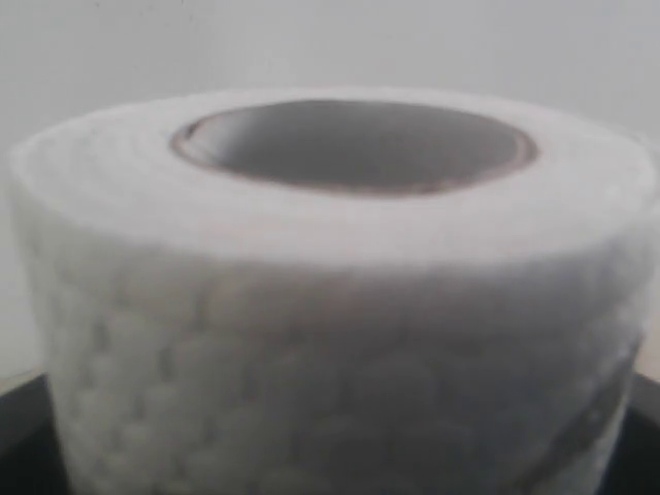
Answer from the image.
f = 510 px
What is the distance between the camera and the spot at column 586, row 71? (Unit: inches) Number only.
25.9

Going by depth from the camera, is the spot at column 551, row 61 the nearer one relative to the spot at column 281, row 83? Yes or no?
No.

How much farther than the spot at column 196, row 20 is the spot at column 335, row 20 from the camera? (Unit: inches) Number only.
2.5

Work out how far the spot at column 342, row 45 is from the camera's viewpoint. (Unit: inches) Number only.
18.1

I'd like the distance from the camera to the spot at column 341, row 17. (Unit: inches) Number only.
17.6

